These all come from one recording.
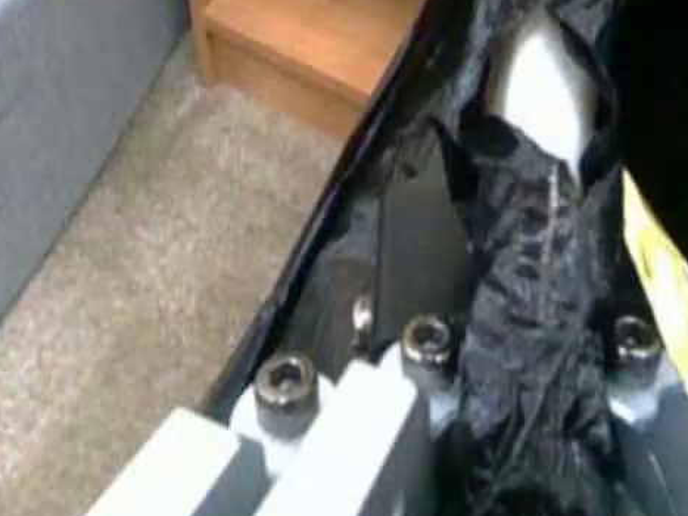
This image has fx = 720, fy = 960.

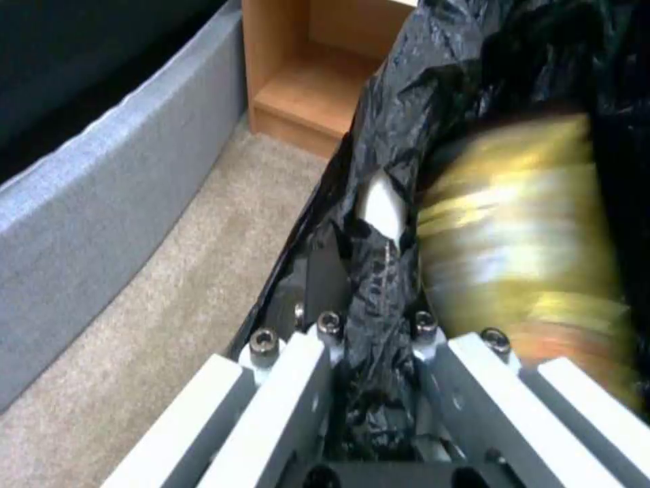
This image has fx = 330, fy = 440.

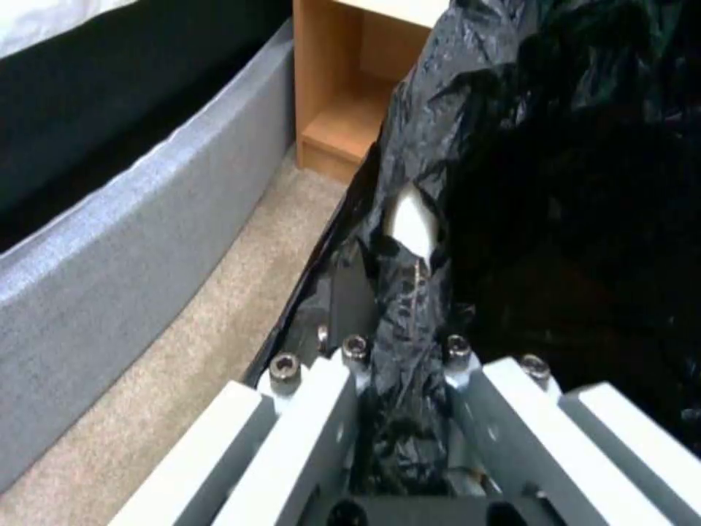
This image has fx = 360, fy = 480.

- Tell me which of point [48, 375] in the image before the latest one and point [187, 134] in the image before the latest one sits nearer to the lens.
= point [48, 375] in the image before the latest one
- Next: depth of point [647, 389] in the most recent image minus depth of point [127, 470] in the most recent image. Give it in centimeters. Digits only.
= -21.2
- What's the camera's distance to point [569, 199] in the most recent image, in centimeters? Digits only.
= 20.1
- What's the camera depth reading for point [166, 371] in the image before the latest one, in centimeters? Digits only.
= 46.5
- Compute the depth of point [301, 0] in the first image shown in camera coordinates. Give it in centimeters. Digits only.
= 66.3
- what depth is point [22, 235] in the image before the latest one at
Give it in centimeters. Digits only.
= 37.3
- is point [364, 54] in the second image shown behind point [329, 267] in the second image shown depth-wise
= Yep.
